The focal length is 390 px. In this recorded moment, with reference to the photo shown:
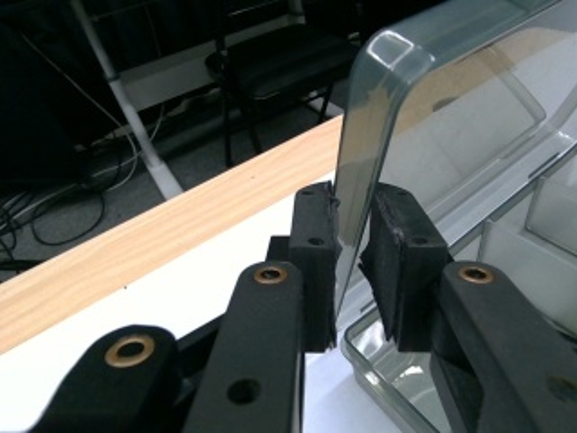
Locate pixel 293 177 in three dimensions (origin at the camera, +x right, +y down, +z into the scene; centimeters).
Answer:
(0.5, -3.5, 35.9)

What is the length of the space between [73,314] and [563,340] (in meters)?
0.28

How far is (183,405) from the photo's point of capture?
0.06 metres

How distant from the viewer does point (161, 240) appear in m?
0.33

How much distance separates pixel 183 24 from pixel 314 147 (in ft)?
4.56

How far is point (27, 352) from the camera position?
0.24 m

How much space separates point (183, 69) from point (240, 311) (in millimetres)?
1533

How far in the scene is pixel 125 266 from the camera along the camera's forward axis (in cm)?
31.4

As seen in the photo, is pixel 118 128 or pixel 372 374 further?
pixel 118 128

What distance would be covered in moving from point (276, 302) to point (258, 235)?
0.709ft

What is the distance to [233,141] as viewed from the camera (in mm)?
1697

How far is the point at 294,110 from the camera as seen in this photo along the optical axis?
1829mm

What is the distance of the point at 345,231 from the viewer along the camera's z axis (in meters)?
0.10

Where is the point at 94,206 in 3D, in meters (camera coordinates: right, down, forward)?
(-0.707, -0.037, 1.505)

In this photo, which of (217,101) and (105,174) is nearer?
(105,174)

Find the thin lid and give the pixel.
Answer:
(466, 116)

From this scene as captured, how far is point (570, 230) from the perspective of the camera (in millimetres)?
204

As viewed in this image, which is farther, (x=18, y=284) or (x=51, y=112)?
(x=51, y=112)
